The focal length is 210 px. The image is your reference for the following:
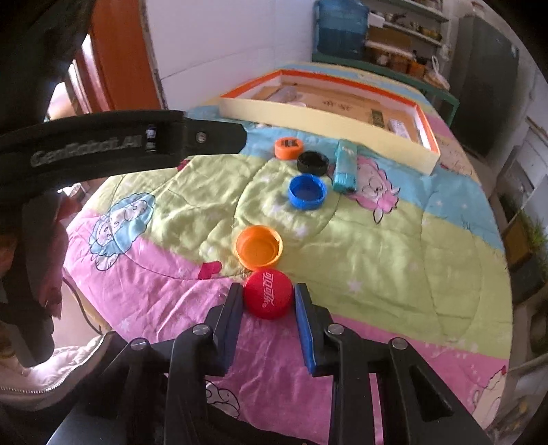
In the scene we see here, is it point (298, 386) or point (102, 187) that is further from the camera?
point (102, 187)

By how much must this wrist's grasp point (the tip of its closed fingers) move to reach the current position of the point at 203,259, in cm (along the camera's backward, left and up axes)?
(-1.4, 4.8, 1.9)

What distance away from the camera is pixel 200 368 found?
60 mm

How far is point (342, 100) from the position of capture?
0.31 meters

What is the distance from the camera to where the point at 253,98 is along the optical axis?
306 millimetres

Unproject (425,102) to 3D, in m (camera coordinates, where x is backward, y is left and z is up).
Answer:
(-0.414, -0.470, 0.399)

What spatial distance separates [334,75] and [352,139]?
448 mm

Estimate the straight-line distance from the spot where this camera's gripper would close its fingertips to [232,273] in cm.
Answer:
2.9

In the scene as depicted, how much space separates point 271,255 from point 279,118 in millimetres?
187

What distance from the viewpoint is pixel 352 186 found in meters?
0.17

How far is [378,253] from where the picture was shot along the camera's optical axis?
0.460 feet

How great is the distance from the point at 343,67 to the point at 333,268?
82.3cm

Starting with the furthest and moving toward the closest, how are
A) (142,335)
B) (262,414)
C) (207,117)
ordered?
1. (207,117)
2. (142,335)
3. (262,414)

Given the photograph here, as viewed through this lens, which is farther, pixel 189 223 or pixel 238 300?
pixel 189 223

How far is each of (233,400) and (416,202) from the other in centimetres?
22.0

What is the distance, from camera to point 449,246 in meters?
0.14

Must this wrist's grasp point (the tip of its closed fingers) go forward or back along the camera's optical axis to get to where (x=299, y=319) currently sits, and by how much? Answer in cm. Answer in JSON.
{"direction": "back", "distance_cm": 3.3}

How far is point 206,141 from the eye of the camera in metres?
0.10

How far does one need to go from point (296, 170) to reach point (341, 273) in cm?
10.7

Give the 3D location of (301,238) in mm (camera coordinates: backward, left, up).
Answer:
(-151, -22, -3)

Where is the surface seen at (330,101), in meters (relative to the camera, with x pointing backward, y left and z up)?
(-0.294, -0.101, 0.223)

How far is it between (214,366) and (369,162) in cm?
22.1

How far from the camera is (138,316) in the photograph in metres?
0.12

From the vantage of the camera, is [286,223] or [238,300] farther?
[286,223]

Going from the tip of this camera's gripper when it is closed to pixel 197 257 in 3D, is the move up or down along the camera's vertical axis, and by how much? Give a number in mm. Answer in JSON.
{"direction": "up", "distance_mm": 20}

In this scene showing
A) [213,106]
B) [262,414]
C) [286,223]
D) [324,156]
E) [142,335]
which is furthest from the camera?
[213,106]

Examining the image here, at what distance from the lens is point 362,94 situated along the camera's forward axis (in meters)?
0.33
